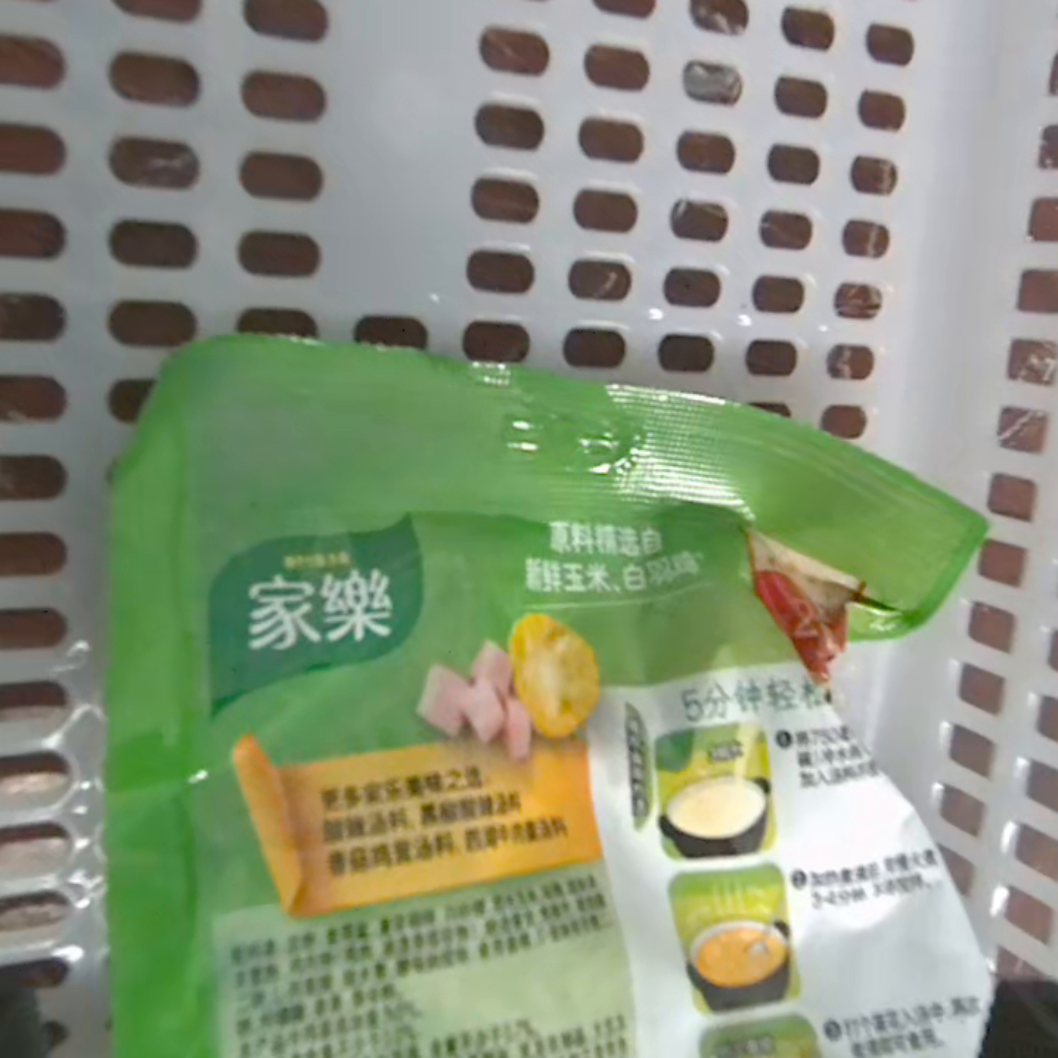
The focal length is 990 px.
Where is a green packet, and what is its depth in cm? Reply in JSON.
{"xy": [548, 968], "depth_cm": 12.0}
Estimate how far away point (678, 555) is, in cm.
15.0
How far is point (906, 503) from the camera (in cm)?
14.7
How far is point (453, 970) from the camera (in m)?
0.116
